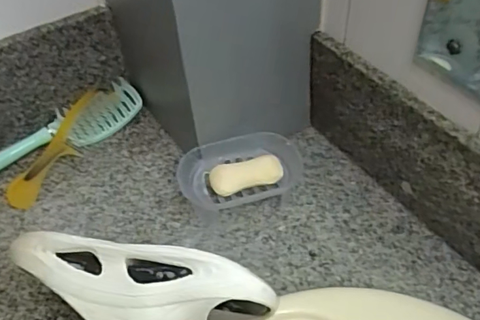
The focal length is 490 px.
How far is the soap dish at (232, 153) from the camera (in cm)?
62.8
